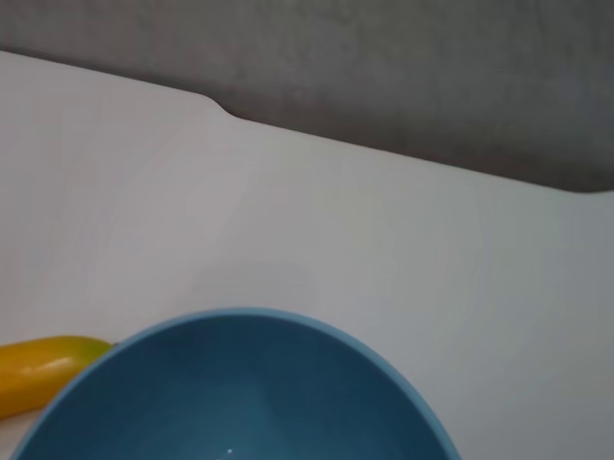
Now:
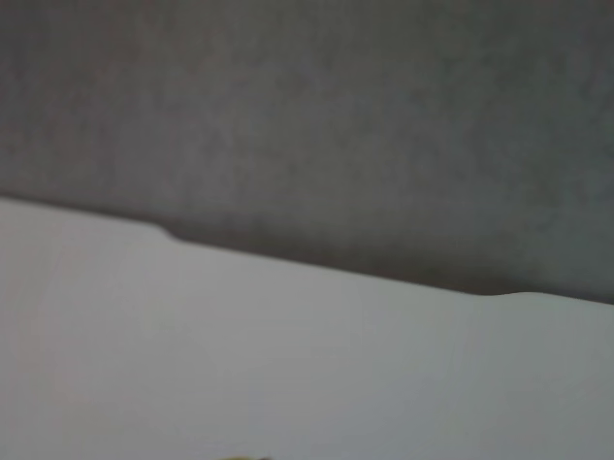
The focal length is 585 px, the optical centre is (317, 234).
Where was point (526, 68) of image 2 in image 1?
out of view
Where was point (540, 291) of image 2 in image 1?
out of view
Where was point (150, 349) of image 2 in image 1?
[224, 253]
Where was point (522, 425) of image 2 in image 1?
out of view
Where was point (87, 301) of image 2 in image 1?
[152, 191]
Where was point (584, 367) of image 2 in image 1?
out of view
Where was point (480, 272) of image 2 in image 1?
[580, 161]
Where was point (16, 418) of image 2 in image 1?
[97, 331]
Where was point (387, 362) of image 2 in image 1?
[476, 275]
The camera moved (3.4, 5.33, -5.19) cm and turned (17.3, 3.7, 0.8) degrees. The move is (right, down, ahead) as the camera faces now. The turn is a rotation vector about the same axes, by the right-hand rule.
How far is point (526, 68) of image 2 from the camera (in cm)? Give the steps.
Same point in image 1: out of view, so can't triangulate
Estimated depth ≈ 46.9 cm
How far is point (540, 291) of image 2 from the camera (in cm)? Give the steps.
Same point in image 1: out of view, so can't triangulate
Estimated depth ≈ 55.6 cm
